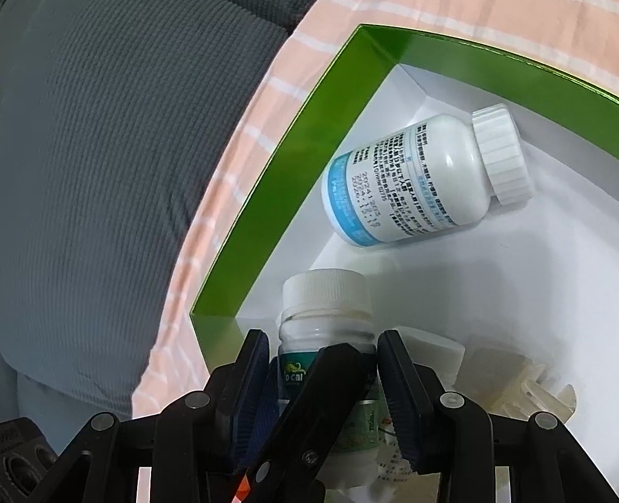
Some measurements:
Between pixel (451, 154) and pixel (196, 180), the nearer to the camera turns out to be pixel (451, 154).
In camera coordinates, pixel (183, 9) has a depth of 25.0 centimetres.
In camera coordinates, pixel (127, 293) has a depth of 35.4 centimetres.
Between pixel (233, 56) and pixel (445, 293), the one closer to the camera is pixel (445, 293).
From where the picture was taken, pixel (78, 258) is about 31.4 centimetres away.
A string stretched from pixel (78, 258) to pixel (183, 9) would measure 29.7 centimetres.
